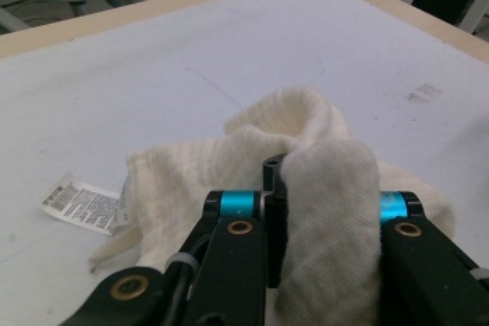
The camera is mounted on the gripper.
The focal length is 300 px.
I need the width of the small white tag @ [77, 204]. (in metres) About 0.029 metres.
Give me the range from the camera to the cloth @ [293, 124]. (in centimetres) About 14.8 centimetres from the camera.
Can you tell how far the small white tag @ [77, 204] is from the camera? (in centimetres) Around 20.3 centimetres.
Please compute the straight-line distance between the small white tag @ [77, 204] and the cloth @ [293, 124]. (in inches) The distance is about 6.3 inches.
